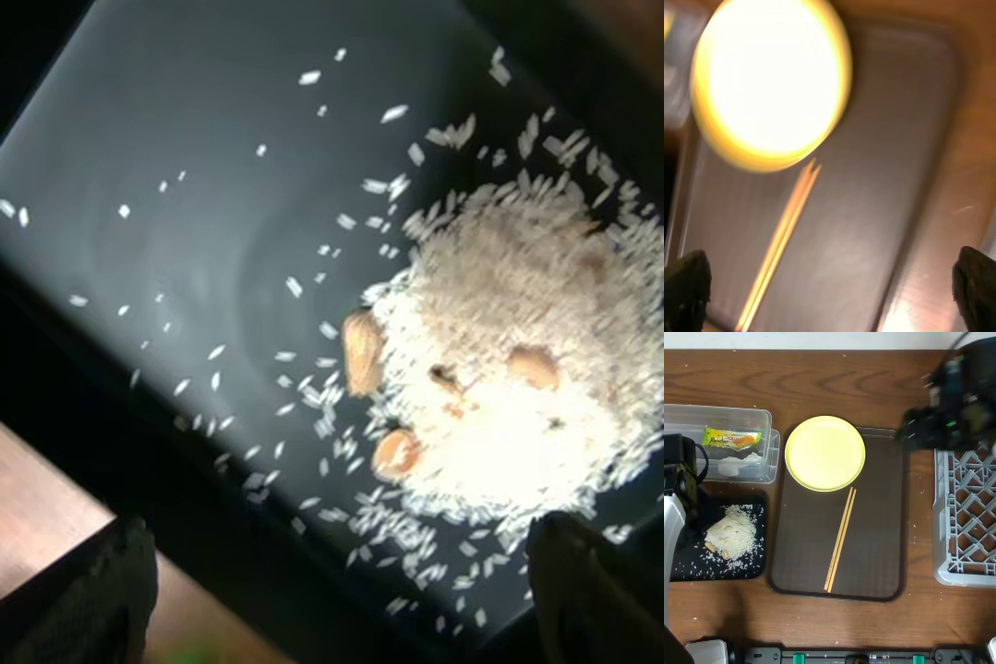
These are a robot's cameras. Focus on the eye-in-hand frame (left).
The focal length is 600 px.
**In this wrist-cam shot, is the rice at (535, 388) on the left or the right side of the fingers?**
Right

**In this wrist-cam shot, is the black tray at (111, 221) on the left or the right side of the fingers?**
Left

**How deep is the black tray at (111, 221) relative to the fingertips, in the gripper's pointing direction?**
~12.2 centimetres

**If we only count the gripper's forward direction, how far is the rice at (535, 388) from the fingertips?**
~8.9 centimetres

